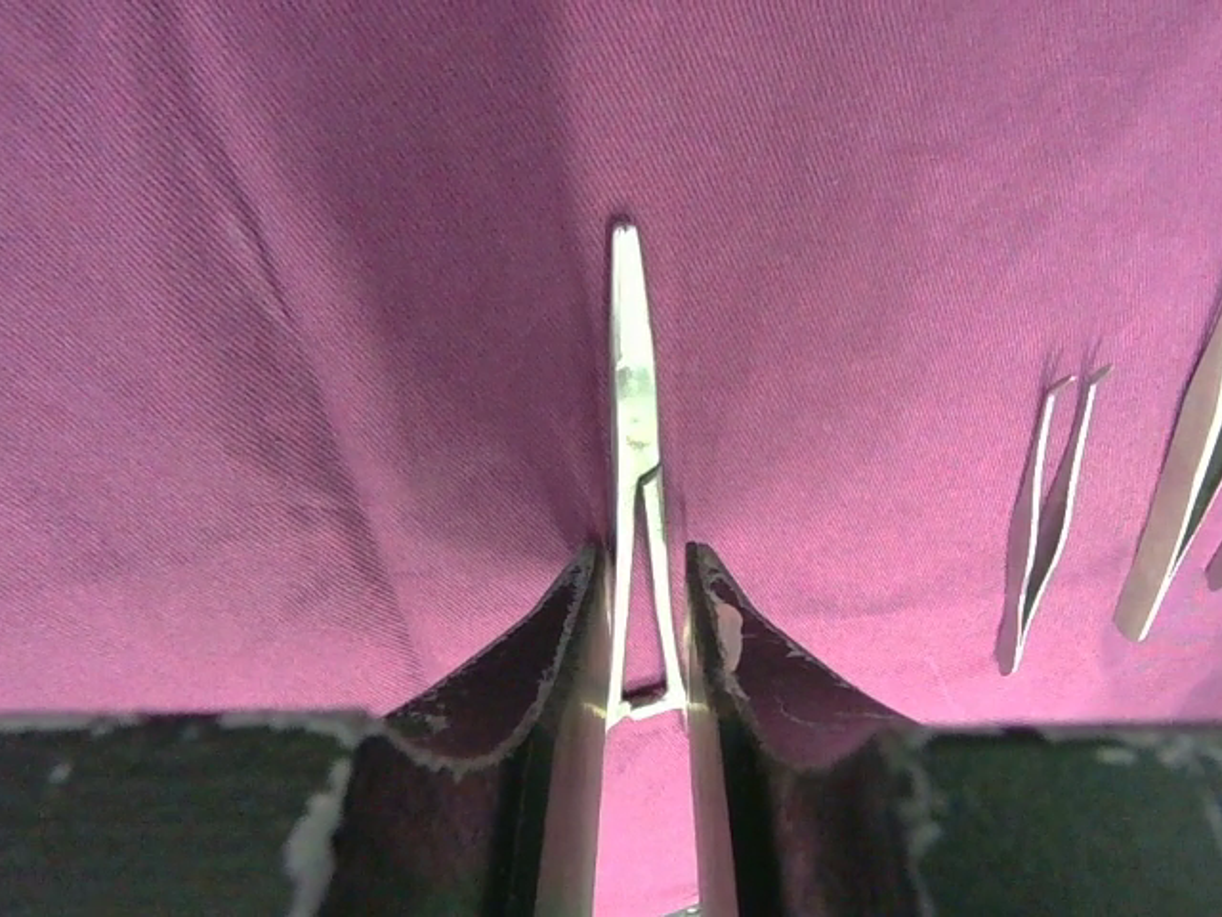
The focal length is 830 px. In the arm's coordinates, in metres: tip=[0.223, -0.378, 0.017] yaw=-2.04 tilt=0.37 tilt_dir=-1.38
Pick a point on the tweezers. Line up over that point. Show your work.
Tweezers: pixel (638, 459)
Where the gripper would land: (639, 553)
Error right in the image: about 0.000 m
Error up in the image: about 0.022 m
Image right, in the arm's axes = (cos(yaw), sin(yaw)) = (cos(-2.04), sin(-2.04)) = (-0.452, -0.892)
Image up, in the arm's axes = (-sin(yaw), cos(yaw)) = (0.892, -0.452)
Move = error right * image right + error up * image up = 0.000 * (-0.452, -0.892) + 0.022 * (0.892, -0.452) = (0.020, -0.010) m
New position = tip + move = (0.223, -0.378) + (0.020, -0.010) = (0.243, -0.388) m
Distance to move = sqrt(0.020^2 + (-0.010)^2) = 0.022 m
Lined up before moving (within 0.02 m)? 0.022 >= 0.02, so no
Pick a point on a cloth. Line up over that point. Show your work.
Cloth: pixel (222, 220)
Where the gripper would land: (639, 553)
Error right in the image: about -0.051 m
Error up in the image: about 0.069 m
Image right, in the arm's axes = (cos(yaw), sin(yaw)) = (cos(-2.04), sin(-2.04)) = (-0.452, -0.892)
Image up, in the arm's axes = (-sin(yaw), cos(yaw)) = (0.892, -0.452)
Move = error right * image right + error up * image up = -0.051 * (-0.452, -0.892) + 0.069 * (0.892, -0.452) = (0.085, 0.014) m
New position = tip + move = (0.223, -0.378) + (0.085, 0.014) = (0.308, -0.364) m
Distance to move = sqrt(0.085^2 + 0.014^2) = 0.086 m
Lined up before moving (within 0.02 m)? 0.086 >= 0.02, so no
